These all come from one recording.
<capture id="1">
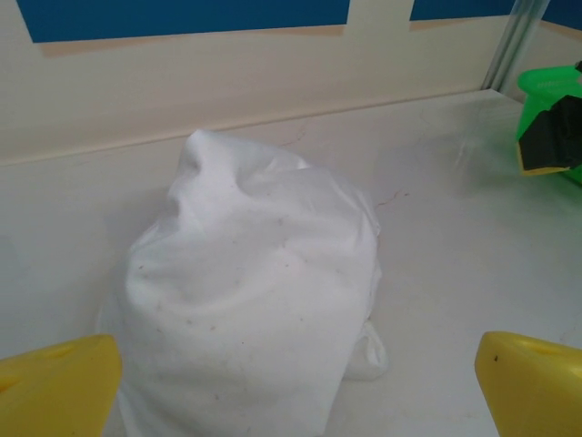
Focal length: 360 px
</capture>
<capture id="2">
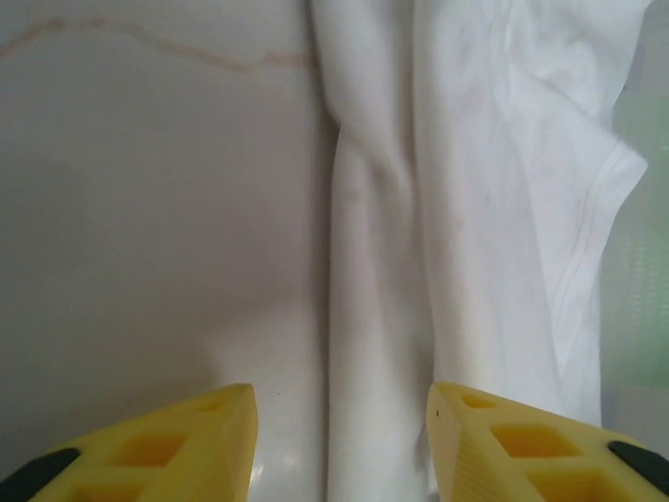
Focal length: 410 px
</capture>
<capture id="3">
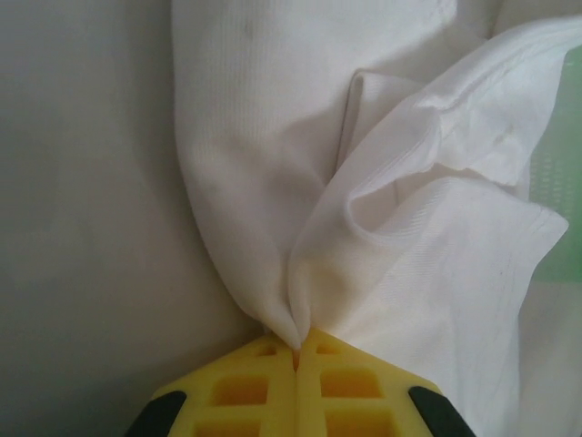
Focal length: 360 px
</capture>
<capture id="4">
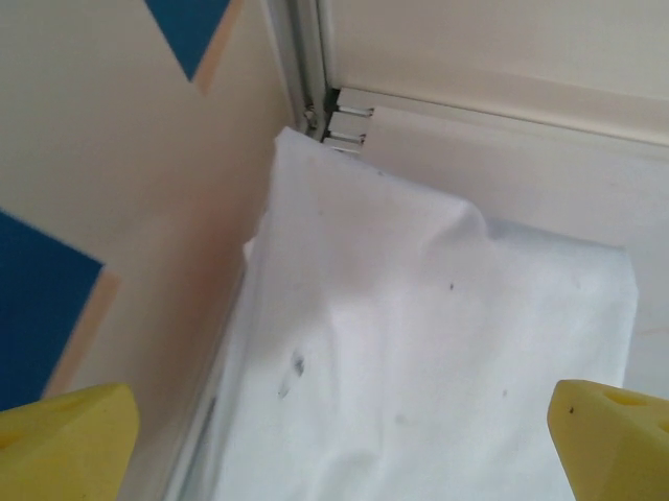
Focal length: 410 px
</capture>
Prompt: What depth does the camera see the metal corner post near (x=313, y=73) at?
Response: 36.5 cm.

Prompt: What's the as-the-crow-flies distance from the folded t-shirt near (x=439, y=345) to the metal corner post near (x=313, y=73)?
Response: 27.7 cm.

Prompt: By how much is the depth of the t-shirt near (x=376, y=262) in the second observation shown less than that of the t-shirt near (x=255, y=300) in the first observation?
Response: 10.8 cm.

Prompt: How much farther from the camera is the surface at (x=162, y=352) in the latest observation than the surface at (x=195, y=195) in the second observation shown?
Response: 16.4 cm.

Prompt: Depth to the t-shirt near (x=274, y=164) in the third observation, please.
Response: 8.1 cm.

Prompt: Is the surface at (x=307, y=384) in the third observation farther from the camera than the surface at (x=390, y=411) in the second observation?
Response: No.

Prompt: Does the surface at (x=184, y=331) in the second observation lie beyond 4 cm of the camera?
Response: Yes.

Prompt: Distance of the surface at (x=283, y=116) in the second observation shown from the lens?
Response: 10.5 cm.

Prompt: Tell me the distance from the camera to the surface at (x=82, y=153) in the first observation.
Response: 46.9 cm.

